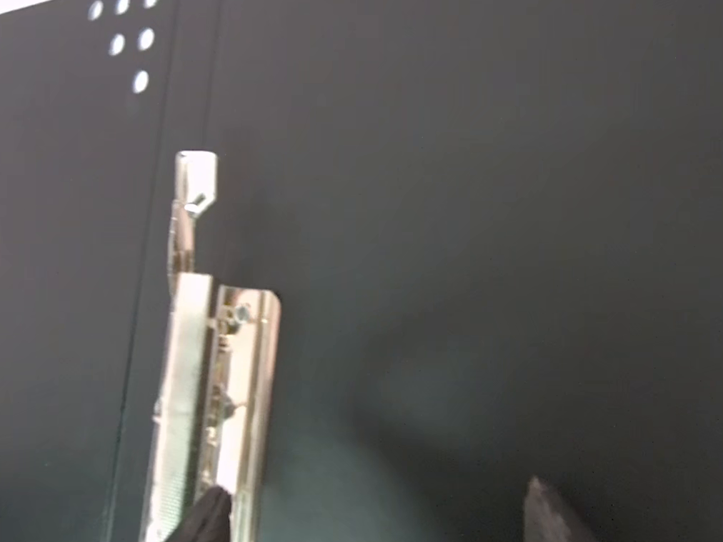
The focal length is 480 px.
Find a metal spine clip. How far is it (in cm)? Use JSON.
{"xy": [223, 319], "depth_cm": 12.9}
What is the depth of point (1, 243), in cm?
19.2
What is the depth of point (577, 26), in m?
0.108
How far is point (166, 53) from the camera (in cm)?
16.6
